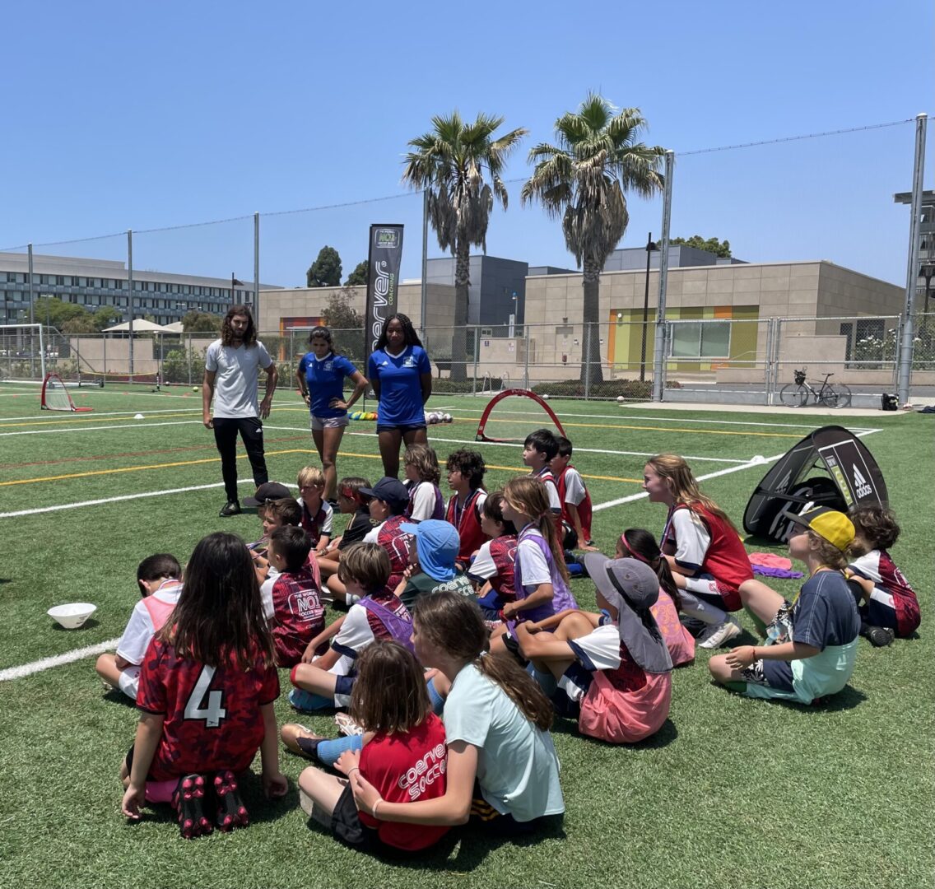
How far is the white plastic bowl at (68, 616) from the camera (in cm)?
468.4
